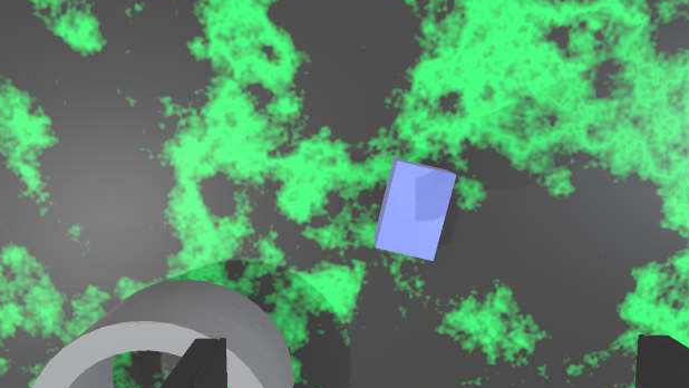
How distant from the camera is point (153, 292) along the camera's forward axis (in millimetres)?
218

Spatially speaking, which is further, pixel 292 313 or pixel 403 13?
pixel 292 313

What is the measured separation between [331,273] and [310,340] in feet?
0.113

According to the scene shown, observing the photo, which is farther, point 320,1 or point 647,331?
point 647,331

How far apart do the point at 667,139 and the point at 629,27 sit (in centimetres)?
5.3

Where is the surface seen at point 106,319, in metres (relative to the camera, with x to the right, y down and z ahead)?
(-0.094, 0.050, 0.197)

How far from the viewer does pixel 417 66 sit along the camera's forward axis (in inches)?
8.52

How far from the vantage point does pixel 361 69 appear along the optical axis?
0.217 m

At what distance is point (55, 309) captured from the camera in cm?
23.6

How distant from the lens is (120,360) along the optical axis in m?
0.239

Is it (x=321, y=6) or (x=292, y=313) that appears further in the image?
(x=292, y=313)

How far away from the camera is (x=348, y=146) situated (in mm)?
222

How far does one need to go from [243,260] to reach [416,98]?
108mm

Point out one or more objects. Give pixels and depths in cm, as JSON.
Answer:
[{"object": "block", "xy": [414, 209], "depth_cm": 20.8}]

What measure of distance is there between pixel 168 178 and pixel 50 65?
70mm

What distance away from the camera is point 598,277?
0.230 meters

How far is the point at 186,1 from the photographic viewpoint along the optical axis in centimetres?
21.4

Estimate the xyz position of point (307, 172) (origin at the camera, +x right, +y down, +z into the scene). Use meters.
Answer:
(-0.017, -0.010, 0.224)
